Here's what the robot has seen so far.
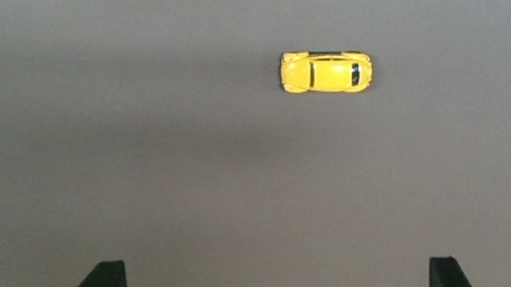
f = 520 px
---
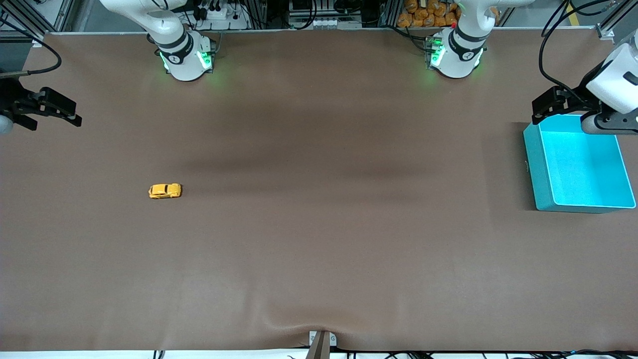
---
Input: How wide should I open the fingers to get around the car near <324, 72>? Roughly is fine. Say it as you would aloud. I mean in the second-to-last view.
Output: four centimetres
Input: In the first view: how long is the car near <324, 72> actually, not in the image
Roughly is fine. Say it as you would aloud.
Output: eleven centimetres
